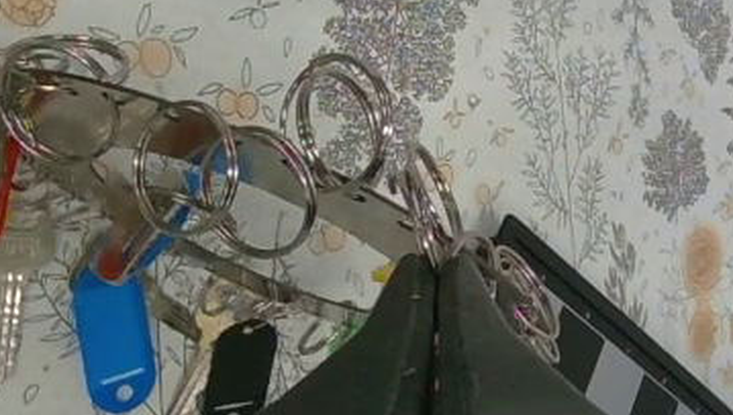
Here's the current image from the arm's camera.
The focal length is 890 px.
Which is farther away in this picture, the spot at column 466, row 43 or the spot at column 719, row 252? Tell me briefly.
Answer:
The spot at column 719, row 252 is more distant.
What distance separates the spot at column 423, row 109 from the camera? Tell me briefly.
Answer:
Roughly 366 mm.
If you stretched a string from the spot at column 529, row 41 straight to the spot at column 656, row 172, how long would it be? Tell me briefly.
Answer:
Looks like 115 mm.
Which lies at the greater depth: the spot at column 656, row 172 or the spot at column 370, row 397? Tell me briefly.
Answer:
My answer is the spot at column 656, row 172.
